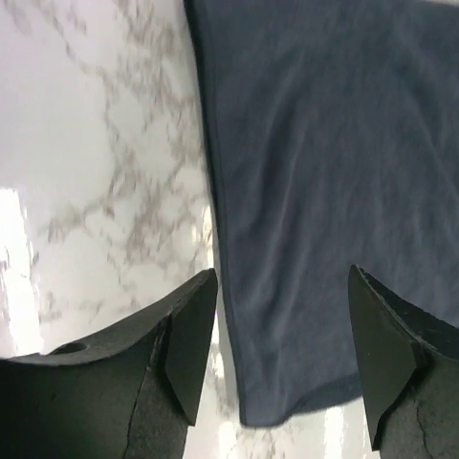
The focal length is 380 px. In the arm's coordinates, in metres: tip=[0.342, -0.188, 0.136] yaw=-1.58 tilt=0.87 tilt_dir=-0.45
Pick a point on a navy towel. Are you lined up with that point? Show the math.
Navy towel: at (350, 110)
Spot straight below the gripper: (201, 239)
Error right in the picture ≈ 0.116 m
Error up in the picture ≈ 0.095 m
Picture right, in the arm's axes = (cos(yaw), sin(yaw)) = (cos(-1.58), sin(-1.58)) = (-0.009, -1.000)
Picture up, in the arm's axes = (-sin(yaw), cos(yaw)) = (1.000, -0.009)
Move = error right * picture right + error up * picture up = 0.116 * (-0.009, -1.000) + 0.095 * (1.000, -0.009) = (0.094, -0.117) m
Goal = tip + move = (0.342, -0.188) + (0.094, -0.117) = (0.436, -0.305) m
Length of the move = sqrt(0.094^2 + (-0.117)^2) = 0.150 m
Lined up (within 0.02 m)? 0.150 >= 0.02, so no
